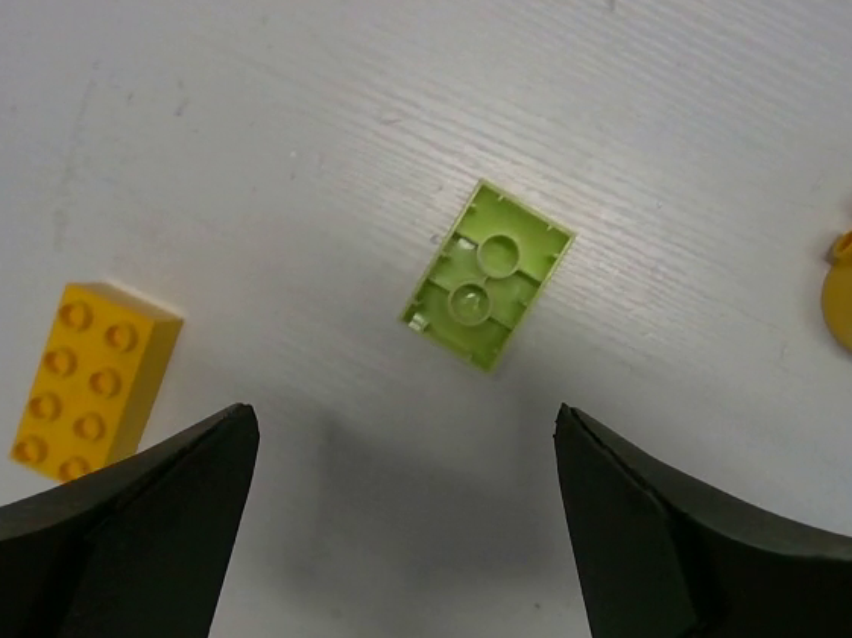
What's the small green brick near (501, 251)'s width?
~3.1 cm.
Tell me the actual length of the small green brick near (501, 251).
~4.5 cm.
